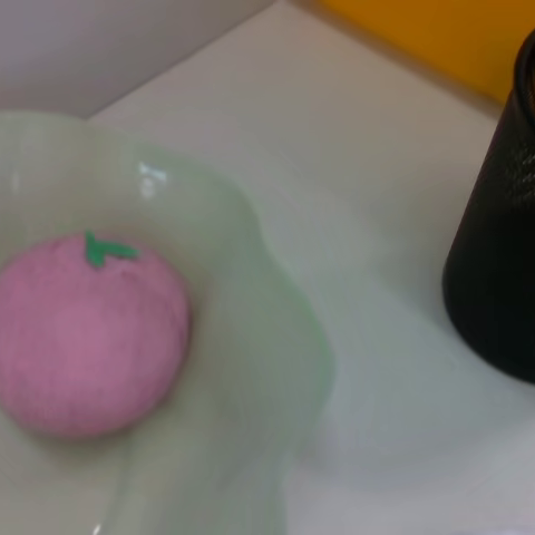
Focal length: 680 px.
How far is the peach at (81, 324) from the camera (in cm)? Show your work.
Real size ≈ 6.2 cm
Edges: (81, 233), (81, 438)
Size in the image = 438 − 233 = 205 px
Distance from the camera = focal length × real size ÷ size in the image = 680 × 6.2 ÷ 205 = 20.6 cm
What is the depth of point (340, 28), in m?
0.356
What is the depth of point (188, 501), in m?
0.216
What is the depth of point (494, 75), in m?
0.313
